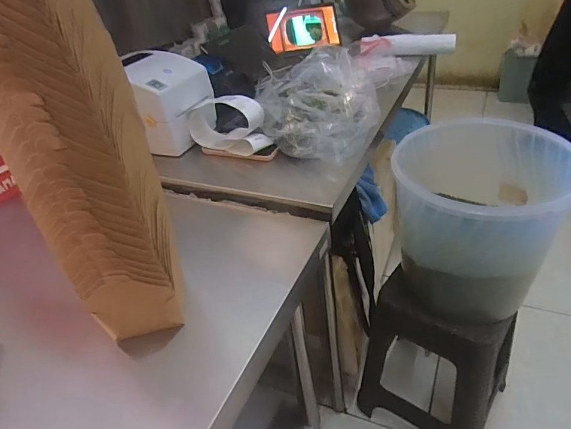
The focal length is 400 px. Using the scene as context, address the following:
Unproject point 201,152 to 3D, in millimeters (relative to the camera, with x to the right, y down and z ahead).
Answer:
(-182, -135, 896)

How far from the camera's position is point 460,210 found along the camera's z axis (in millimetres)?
647

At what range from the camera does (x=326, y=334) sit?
39.20 inches

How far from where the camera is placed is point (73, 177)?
37.7 cm

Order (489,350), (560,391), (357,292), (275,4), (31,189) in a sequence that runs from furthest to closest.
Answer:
(275,4) > (560,391) > (357,292) > (489,350) > (31,189)

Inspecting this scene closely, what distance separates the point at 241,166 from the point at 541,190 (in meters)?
0.656

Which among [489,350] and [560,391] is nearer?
[489,350]

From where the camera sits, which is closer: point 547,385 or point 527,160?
point 527,160

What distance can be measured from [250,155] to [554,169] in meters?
0.624

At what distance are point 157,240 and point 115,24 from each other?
4.118ft

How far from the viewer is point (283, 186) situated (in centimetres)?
85.5

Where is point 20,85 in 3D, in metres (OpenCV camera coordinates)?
(-0.212, -0.103, 0.341)

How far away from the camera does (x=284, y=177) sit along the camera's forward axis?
0.851 meters

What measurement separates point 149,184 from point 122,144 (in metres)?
0.059

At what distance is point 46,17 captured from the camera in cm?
32.9

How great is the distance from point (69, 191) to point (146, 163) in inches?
3.45

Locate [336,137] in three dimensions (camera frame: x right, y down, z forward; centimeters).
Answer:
(10.5, -15.4, 79.9)

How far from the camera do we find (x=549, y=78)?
1877 millimetres

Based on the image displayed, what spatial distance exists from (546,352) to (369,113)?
3.245 ft

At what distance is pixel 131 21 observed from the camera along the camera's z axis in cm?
146.6

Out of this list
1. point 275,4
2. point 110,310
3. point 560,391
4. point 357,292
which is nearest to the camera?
point 110,310

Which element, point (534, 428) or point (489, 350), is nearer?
point (489, 350)

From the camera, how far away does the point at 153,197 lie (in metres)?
0.452
